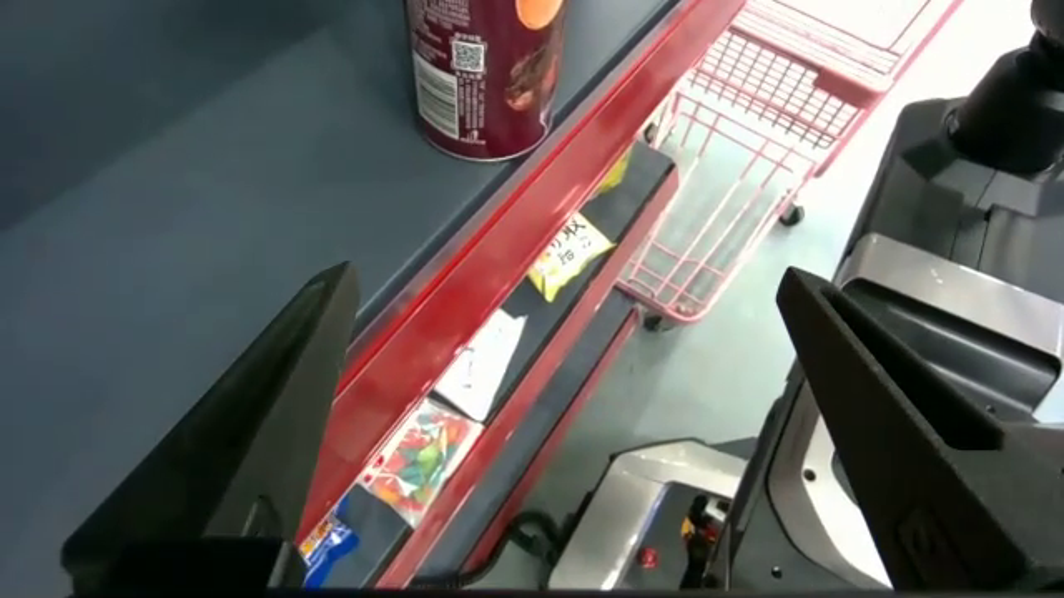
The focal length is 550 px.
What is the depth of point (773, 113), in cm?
78.0
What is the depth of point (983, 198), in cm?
44.0
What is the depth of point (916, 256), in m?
0.41
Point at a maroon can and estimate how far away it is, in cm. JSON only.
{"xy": [486, 42], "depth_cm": 21.1}
